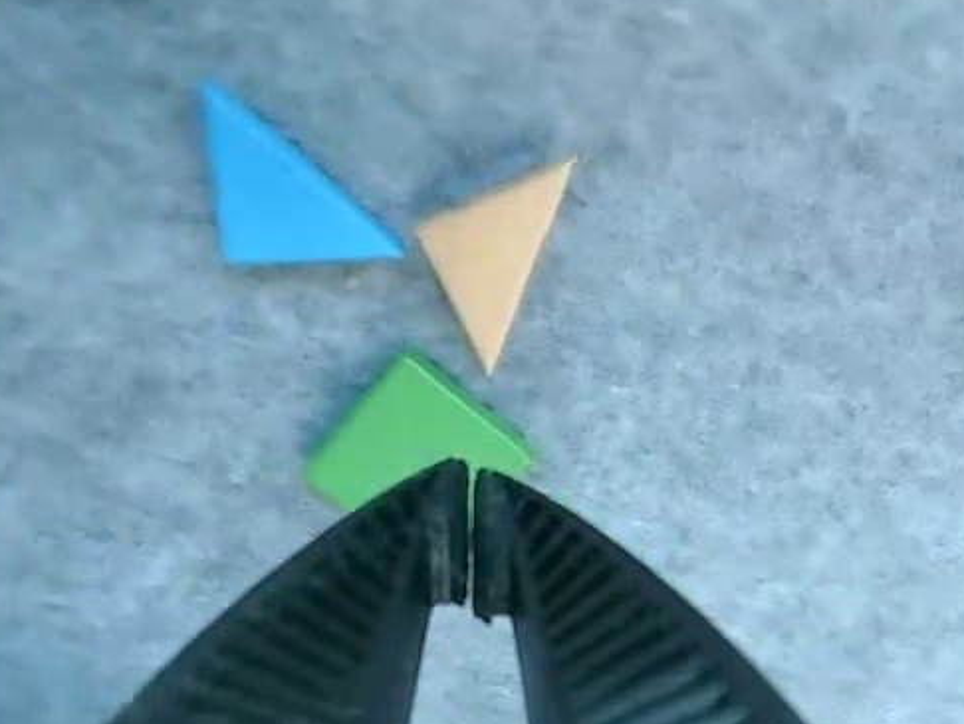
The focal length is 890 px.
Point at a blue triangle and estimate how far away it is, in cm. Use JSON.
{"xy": [272, 207], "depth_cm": 16.9}
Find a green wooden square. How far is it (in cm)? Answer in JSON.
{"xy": [399, 429], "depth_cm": 18.3}
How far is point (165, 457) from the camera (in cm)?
19.1
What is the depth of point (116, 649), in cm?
20.1
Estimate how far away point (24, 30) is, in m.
0.167
